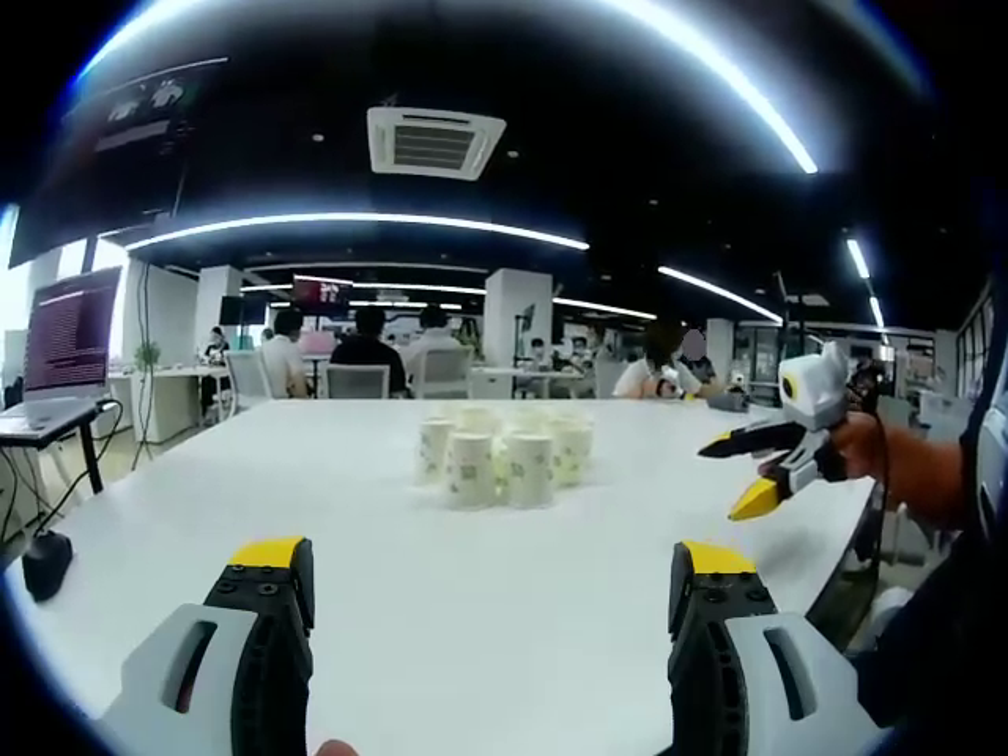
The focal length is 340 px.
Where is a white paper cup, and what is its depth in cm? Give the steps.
Position in the image: (529, 481)
Edge pixels: (511, 470), (552, 470)
Span in pixels = 552 - 511 = 41 px
Actual span ≈ 4.8 cm
Depth = focal length × actual span / span in pixels = 340 × 4.8 / 41 = 39.8 cm
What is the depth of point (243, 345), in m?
2.883
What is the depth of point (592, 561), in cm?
26.8
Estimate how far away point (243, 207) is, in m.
2.533
